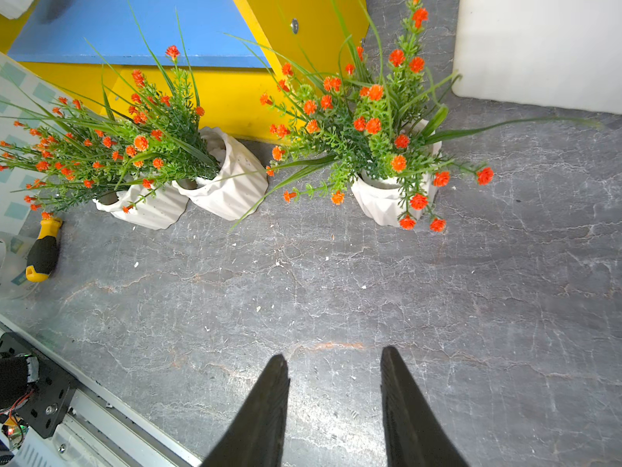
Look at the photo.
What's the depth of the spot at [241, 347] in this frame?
approximately 32.0 centimeters

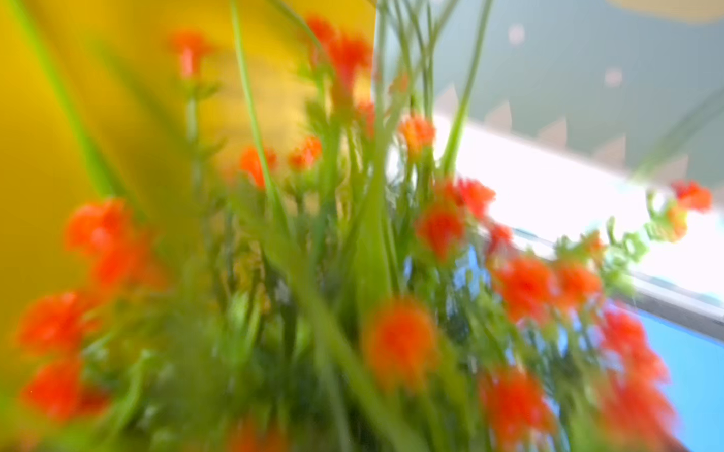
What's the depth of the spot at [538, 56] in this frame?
approximately 29.8 centimeters

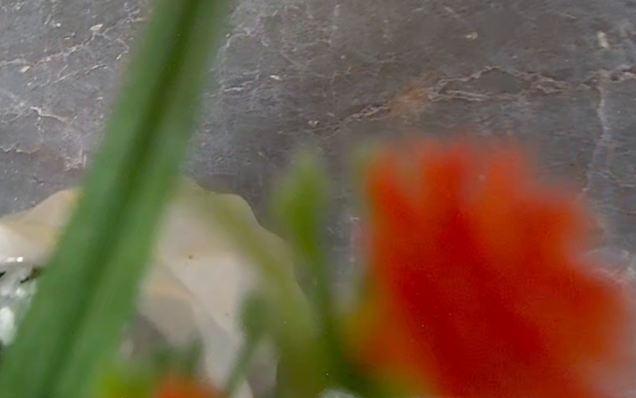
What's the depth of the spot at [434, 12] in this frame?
approximately 20.4 centimeters

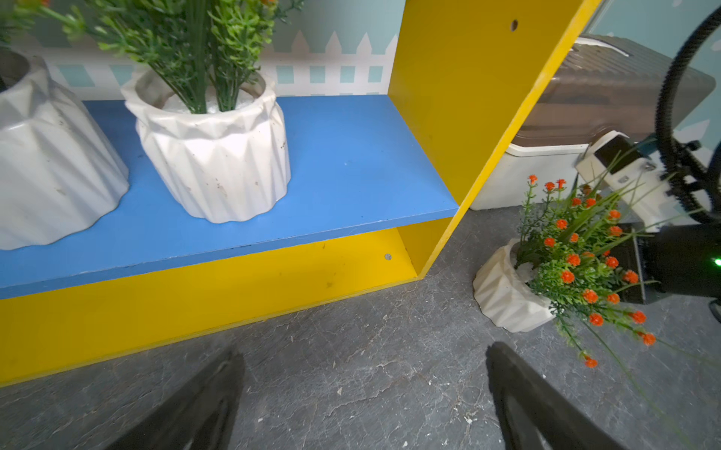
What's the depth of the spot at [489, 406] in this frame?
approximately 26.9 centimeters

